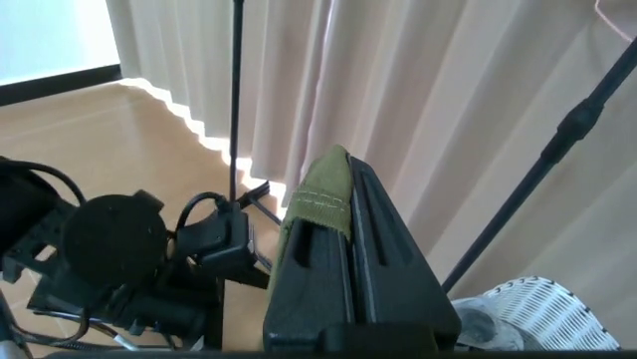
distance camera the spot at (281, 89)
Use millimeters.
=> Around 917 millimeters.
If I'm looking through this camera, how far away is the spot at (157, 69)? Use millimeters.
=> It's about 1287 millimeters away.
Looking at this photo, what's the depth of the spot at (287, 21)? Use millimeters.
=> I'd say 786 millimeters.
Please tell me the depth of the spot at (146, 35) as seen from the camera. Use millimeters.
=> Roughly 1197 millimeters from the viewpoint.
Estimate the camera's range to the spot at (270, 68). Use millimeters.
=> Its depth is about 890 millimeters.
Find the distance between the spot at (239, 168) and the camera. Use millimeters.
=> Its depth is about 1322 millimeters.
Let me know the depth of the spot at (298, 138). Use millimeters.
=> It's about 1017 millimeters away.
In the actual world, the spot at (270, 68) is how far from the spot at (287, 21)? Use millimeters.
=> approx 143 millimeters
